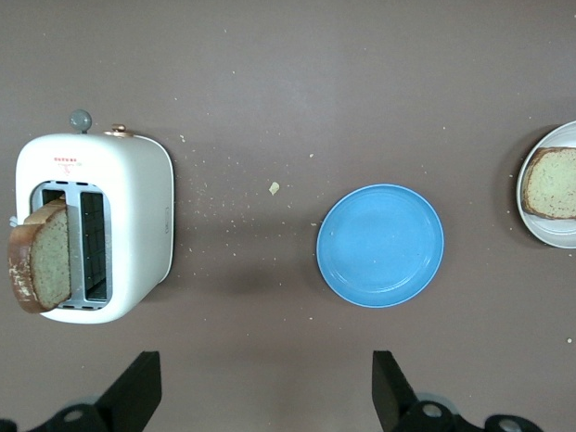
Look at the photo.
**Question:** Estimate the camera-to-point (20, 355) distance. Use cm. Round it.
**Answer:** about 61 cm

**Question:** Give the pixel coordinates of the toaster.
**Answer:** (130, 209)

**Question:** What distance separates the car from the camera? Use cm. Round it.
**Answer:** No car in view, so I can't say.

